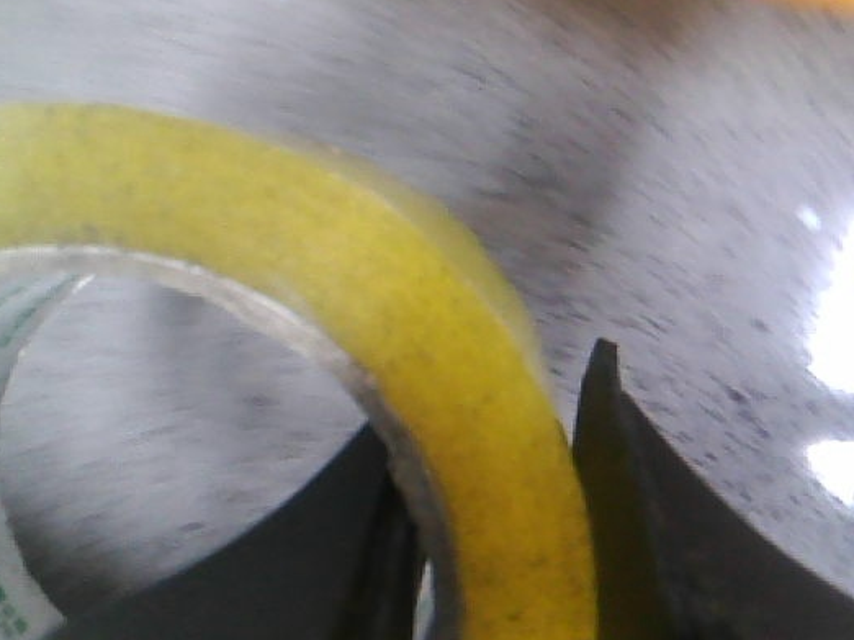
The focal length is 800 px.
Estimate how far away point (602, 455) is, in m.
0.104
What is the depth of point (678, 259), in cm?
19.4
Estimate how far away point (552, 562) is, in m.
0.092
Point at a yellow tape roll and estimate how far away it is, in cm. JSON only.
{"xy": [328, 238], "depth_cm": 8.6}
